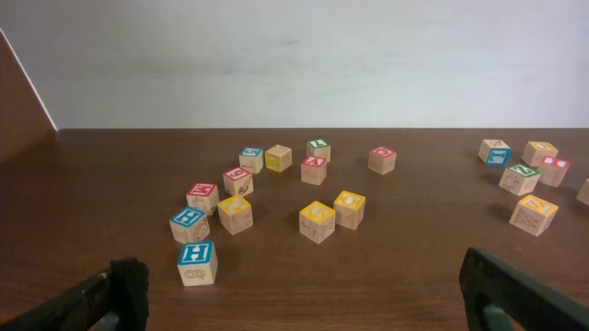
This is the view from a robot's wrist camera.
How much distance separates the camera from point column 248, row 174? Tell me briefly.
Depth: 0.424m.
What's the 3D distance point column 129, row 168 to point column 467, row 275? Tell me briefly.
roughly 0.527m
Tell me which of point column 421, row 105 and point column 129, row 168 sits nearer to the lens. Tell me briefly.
It looks like point column 129, row 168 is nearer.
